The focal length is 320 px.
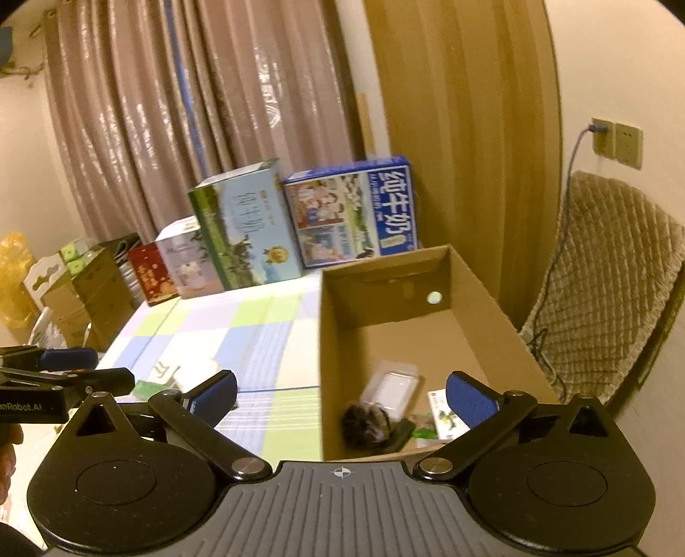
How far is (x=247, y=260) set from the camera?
724 millimetres

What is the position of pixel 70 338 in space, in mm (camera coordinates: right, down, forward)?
(-1207, 188, 1051)

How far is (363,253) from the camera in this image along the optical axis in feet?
2.443

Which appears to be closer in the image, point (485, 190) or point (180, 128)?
point (485, 190)

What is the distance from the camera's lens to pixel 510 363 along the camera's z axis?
1.062 ft

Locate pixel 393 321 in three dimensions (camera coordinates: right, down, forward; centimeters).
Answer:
(9.1, 4.5, 55.8)

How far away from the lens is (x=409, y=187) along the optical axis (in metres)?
0.645

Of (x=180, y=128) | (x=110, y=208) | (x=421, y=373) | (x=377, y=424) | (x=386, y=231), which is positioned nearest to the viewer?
(x=377, y=424)

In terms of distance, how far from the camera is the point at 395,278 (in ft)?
1.674

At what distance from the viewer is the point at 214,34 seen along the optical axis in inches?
42.21

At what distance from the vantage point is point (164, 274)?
0.752 metres

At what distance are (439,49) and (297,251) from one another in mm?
596

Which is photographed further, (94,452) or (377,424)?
(377,424)

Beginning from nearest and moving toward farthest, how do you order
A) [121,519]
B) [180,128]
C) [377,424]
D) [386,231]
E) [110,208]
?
[121,519] < [377,424] < [386,231] < [180,128] < [110,208]

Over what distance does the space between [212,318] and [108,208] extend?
1.561 m

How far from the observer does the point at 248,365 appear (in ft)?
1.768

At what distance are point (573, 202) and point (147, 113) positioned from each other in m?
1.865

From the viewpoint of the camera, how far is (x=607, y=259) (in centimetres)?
52.2

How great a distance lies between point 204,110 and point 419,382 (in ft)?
5.034

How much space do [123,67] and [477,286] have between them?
1.923 meters

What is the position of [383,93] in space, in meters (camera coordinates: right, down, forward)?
(0.096, -0.460, 0.621)

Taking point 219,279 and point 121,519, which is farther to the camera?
point 219,279

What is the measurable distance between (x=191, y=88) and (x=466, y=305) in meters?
1.541
